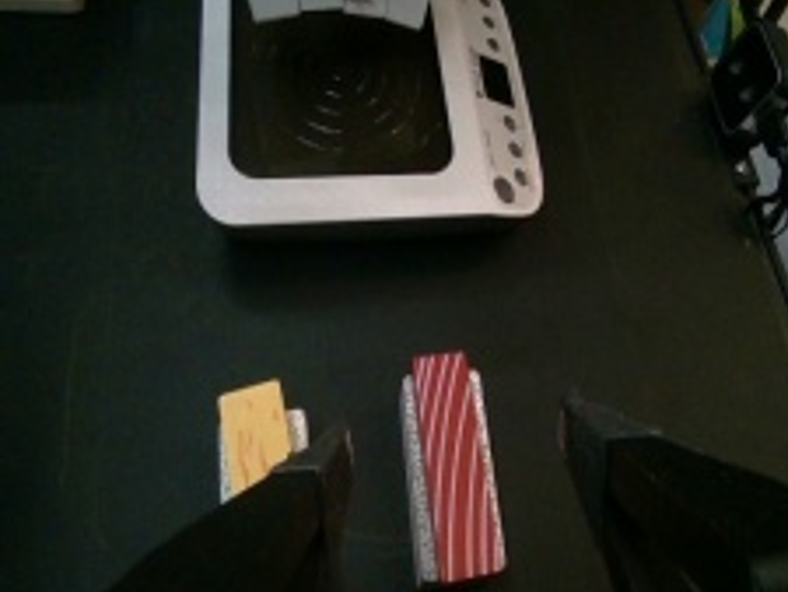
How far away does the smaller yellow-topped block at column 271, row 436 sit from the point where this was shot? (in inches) 8.3 in.
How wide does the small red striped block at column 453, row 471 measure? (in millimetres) 36 mm.
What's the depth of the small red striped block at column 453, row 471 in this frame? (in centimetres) 22.8 cm.
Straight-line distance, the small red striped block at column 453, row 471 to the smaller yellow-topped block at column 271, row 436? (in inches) 2.9 in.
